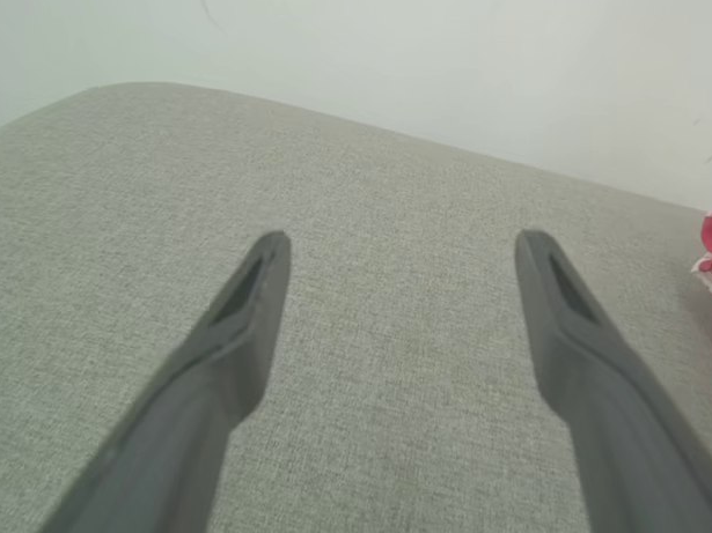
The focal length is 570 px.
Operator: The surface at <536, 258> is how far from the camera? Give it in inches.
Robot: The depth is 3.7 in.
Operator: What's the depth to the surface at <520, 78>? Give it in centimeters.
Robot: It's about 58.2 cm away.
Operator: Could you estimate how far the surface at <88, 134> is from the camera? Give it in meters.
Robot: Looks like 0.391 m.
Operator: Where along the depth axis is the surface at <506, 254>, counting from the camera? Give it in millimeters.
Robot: 320 mm, roughly.
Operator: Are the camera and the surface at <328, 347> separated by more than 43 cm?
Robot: Nope.
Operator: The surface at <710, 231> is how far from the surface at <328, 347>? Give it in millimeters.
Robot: Somewhere around 227 mm.
